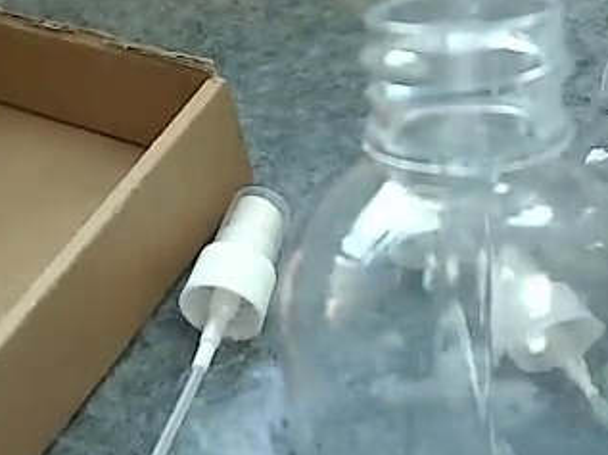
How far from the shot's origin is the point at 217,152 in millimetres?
247

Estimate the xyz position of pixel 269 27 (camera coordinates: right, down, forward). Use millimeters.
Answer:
(-12, -72, 324)

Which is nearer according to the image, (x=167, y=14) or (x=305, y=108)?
(x=305, y=108)

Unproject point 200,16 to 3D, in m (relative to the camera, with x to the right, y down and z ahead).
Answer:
(-0.039, -0.079, 0.337)

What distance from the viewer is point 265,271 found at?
0.752 ft

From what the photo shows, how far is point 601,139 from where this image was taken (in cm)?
25.7

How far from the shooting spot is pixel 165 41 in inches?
13.05

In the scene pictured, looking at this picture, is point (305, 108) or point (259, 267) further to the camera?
point (305, 108)

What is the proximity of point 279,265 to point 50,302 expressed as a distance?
66mm

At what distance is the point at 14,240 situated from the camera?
0.898 ft

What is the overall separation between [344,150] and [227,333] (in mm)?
76

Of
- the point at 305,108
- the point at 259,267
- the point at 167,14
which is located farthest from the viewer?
the point at 167,14

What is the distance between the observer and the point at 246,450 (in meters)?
0.11

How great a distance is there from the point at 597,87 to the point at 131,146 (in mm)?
151

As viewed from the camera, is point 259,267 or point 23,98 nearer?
point 259,267

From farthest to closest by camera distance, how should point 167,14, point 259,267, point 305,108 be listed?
point 167,14 > point 305,108 > point 259,267

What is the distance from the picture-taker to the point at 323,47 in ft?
1.02

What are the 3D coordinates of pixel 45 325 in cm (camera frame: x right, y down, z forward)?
(-6.1, 2.3, 20.6)

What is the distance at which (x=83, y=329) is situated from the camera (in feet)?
0.72

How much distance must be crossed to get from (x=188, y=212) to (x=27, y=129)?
0.10m

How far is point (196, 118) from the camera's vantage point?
0.768ft

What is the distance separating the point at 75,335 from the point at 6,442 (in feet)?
0.10
